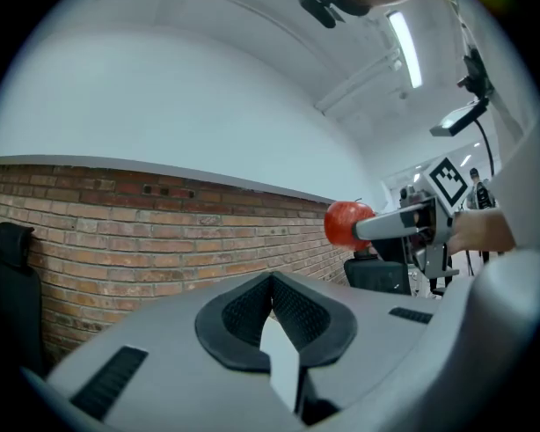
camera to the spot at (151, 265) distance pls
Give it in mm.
402
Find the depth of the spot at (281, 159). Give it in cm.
75.5
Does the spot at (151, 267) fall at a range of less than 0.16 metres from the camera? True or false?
false
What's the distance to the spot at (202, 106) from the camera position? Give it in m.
0.490
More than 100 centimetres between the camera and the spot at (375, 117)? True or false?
true
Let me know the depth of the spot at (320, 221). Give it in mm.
1107
